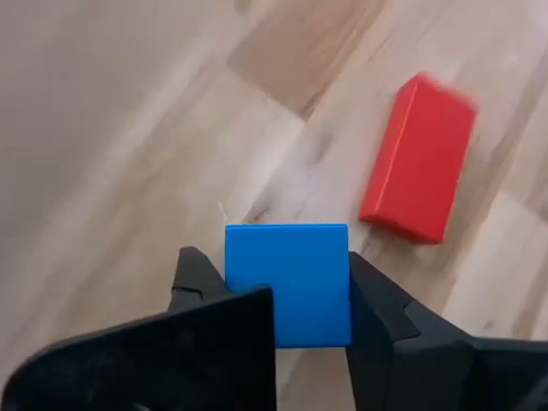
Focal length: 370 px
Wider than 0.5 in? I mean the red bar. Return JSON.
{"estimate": true}
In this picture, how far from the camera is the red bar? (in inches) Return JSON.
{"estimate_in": 5.4}
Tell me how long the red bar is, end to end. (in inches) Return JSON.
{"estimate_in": 2.4}
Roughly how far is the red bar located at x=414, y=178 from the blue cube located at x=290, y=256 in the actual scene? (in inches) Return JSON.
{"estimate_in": 2.8}
